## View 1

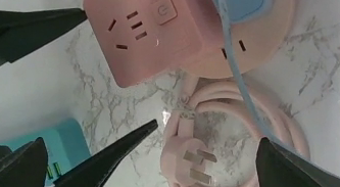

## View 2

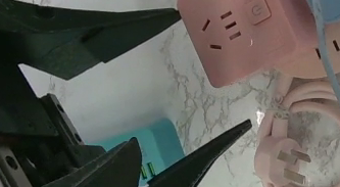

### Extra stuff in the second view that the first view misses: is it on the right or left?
left

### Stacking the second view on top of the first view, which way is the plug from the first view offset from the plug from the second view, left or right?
left

